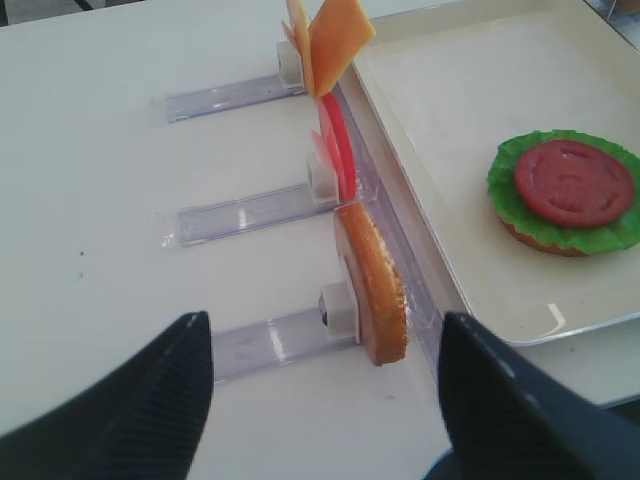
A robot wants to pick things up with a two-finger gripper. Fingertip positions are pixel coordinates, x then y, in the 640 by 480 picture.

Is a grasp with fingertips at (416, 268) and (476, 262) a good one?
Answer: Yes

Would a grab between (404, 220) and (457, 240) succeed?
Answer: Yes

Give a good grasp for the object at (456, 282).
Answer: [[418, 243], [449, 236]]

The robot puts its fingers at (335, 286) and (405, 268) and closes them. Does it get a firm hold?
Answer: Yes

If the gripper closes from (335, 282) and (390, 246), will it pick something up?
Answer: Yes

